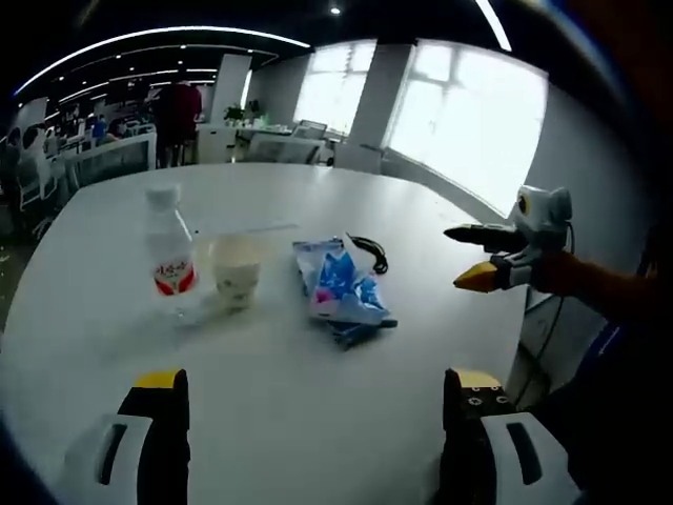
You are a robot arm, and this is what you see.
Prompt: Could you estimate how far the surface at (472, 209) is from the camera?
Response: It's roughly 210.4 cm from the lens.

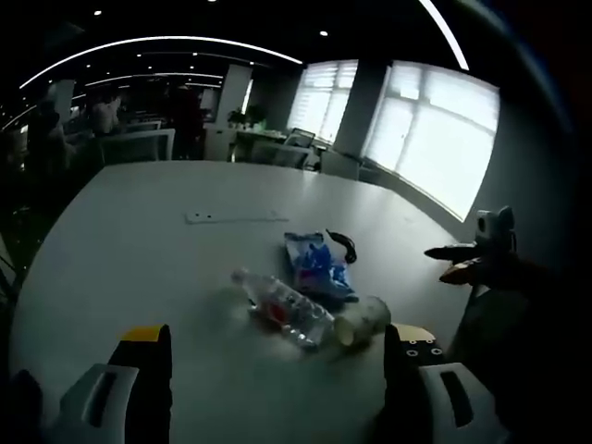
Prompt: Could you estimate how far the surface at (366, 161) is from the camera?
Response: It's roughly 263.8 cm from the lens.

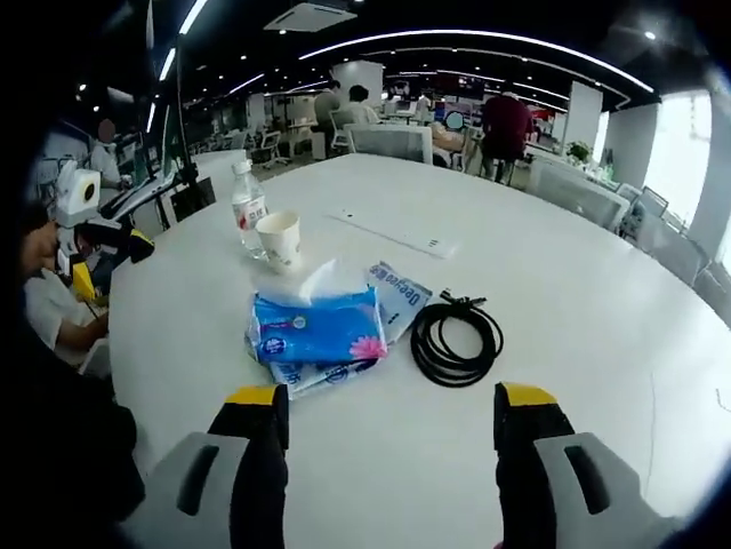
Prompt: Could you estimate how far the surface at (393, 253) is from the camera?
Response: It's roughly 42.8 cm from the lens.

